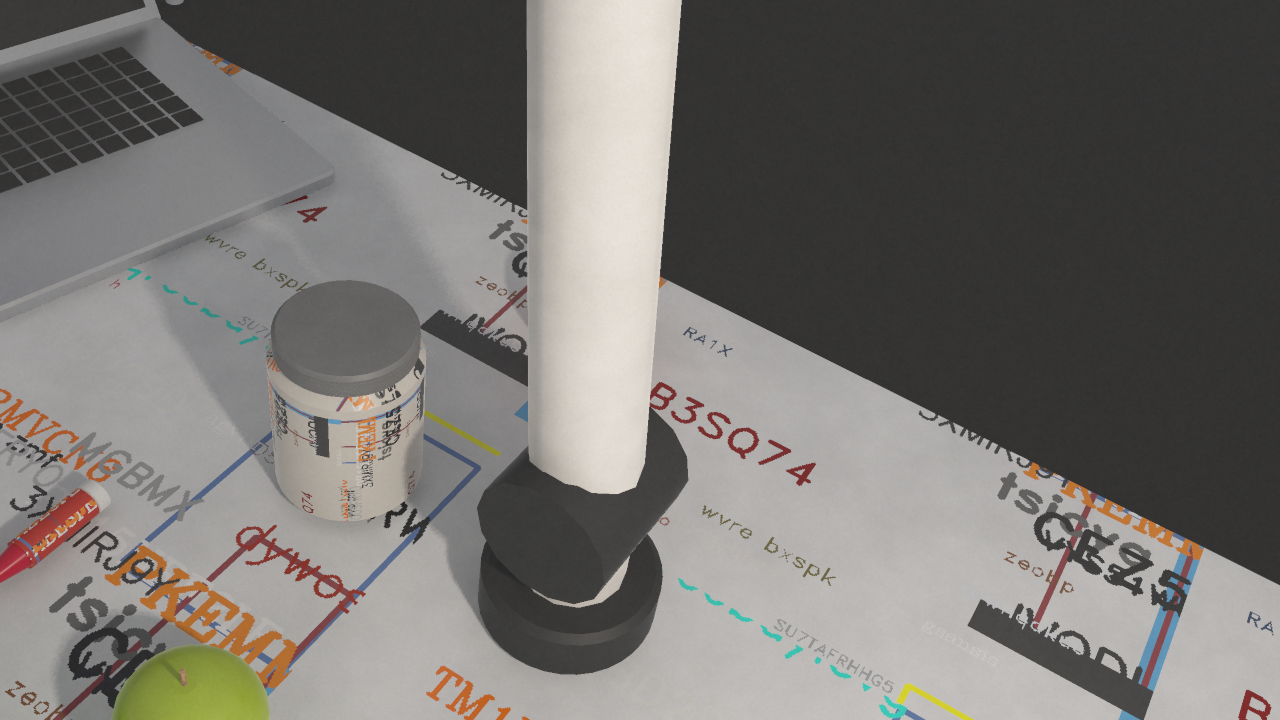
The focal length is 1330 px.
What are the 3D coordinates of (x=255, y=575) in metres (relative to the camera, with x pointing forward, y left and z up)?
(0.701, 0.203, -0.113)

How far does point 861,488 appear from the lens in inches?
31.63

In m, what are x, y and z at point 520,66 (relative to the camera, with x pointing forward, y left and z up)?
(2.174, 0.195, 0.480)

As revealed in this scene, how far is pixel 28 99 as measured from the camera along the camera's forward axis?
93.8 cm

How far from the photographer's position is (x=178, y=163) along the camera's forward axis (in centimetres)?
91.2

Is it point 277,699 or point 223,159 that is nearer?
point 277,699

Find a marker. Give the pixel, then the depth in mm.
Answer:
(53, 528), 685 mm

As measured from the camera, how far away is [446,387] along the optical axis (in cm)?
81.5

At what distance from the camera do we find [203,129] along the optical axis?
37.12 inches

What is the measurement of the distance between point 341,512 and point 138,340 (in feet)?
0.630

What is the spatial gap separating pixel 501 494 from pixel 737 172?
148.7cm

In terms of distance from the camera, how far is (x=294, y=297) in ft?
2.260

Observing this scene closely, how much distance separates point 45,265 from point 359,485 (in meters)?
0.279

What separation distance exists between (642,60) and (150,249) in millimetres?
496

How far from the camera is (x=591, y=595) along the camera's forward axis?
2.058 ft

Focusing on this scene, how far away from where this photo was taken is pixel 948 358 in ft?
5.943

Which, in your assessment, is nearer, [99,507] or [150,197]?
[99,507]

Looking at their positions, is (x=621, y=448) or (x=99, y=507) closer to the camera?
(x=621, y=448)
